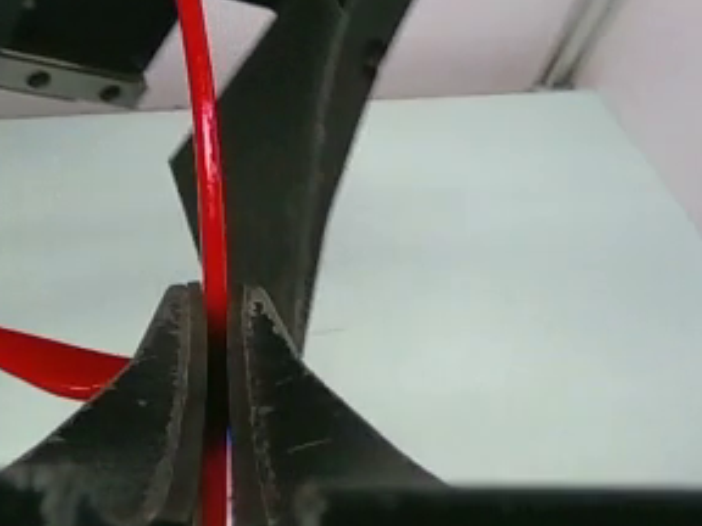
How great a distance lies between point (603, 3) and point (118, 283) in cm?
55.4

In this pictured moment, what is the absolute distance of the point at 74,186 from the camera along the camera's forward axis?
2.398 feet

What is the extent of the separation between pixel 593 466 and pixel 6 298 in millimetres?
428

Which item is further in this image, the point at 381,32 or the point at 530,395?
the point at 530,395

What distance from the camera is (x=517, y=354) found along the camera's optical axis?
0.75m

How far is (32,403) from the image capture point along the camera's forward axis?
0.61 m

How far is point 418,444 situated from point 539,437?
9.4cm

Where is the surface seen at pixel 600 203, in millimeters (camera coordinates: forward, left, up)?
(885, -220, 55)

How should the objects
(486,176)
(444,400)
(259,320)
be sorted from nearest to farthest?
(259,320)
(444,400)
(486,176)

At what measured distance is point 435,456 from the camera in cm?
66.9

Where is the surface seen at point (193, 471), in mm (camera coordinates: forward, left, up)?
(82, 14, -18)

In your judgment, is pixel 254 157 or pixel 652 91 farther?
pixel 652 91

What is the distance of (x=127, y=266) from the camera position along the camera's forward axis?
27.41 inches

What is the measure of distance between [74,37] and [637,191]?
75.8 centimetres

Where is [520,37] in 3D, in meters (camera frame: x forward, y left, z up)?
(0.969, -0.167, 0.226)

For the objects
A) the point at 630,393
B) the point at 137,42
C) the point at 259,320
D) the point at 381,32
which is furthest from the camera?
the point at 630,393

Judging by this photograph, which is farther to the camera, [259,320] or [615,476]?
[615,476]

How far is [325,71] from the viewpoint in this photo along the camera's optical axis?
0.21 metres

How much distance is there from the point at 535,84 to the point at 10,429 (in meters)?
0.67

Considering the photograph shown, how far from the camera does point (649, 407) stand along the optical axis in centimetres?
74.9

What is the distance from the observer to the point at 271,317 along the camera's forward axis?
0.421 ft

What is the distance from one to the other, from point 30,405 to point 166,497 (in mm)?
574

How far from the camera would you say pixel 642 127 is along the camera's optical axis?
939 millimetres
